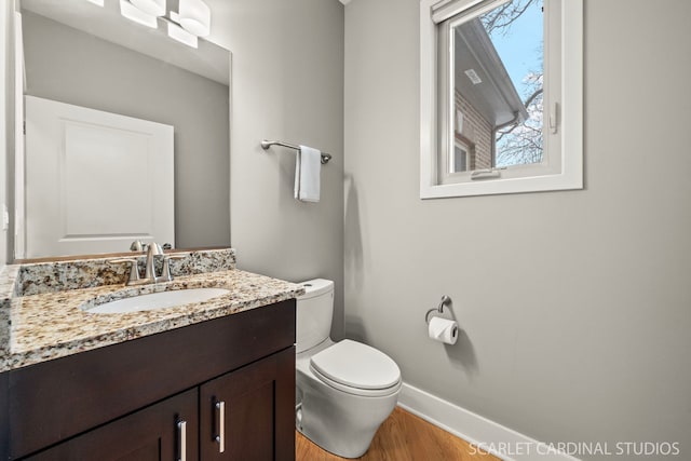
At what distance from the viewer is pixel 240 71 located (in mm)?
1460

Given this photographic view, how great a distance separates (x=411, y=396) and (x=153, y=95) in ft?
6.52

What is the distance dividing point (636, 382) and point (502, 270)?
590mm

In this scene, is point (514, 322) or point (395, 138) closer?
point (514, 322)

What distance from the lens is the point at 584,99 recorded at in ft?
3.81

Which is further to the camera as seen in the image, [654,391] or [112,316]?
[654,391]

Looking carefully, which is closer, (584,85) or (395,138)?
(584,85)

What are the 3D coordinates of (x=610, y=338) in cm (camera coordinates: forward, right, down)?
(114, 104, 42)

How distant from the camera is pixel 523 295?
1.32m

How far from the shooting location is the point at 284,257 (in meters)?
1.66

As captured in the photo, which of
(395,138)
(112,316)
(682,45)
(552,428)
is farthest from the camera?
(395,138)

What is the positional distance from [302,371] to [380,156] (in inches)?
50.5

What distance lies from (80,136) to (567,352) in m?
2.06

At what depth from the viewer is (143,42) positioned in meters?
1.18

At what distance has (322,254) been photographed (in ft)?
6.15

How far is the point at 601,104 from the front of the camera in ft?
3.70

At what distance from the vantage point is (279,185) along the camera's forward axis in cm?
162

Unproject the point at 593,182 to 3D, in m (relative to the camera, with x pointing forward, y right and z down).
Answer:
(1.15, 0.98, -0.19)

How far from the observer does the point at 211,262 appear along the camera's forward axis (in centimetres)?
133

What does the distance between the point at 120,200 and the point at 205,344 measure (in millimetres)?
728

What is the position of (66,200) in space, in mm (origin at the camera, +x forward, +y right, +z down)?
(1014, -972, -105)

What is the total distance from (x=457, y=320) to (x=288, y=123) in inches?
55.8

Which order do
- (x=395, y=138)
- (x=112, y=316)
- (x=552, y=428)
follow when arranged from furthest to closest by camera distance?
1. (x=395, y=138)
2. (x=552, y=428)
3. (x=112, y=316)
